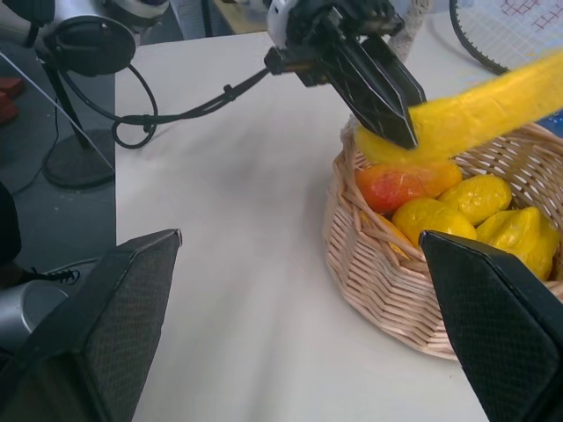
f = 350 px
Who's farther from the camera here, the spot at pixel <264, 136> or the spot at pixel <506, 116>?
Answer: spot at pixel <264, 136>
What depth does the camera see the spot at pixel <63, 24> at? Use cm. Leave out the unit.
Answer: 26.9
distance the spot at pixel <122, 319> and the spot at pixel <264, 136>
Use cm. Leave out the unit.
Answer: 39.2
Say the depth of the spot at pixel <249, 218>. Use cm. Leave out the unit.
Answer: 35.3
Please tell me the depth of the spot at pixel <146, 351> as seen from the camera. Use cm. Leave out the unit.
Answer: 7.6
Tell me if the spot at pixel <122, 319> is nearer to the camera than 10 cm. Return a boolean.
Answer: true
